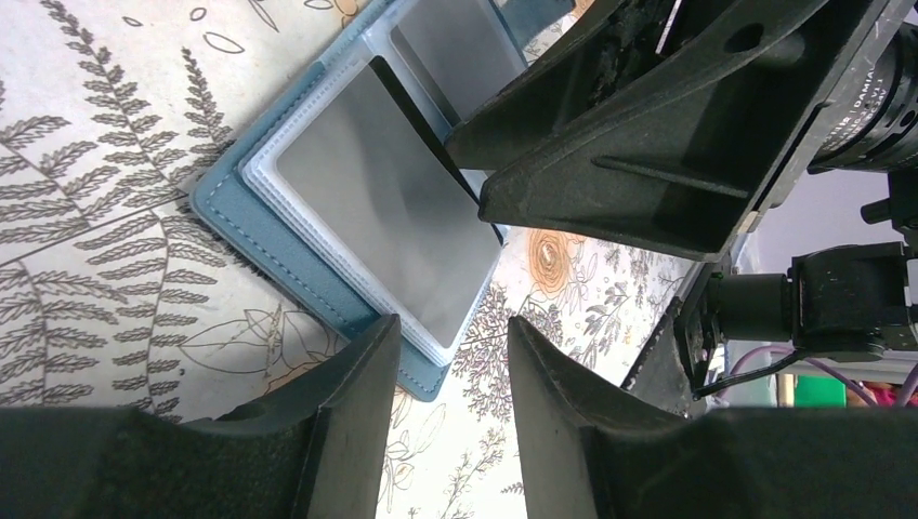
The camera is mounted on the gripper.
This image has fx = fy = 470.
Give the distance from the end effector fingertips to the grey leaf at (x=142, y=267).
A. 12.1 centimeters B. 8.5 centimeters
B.
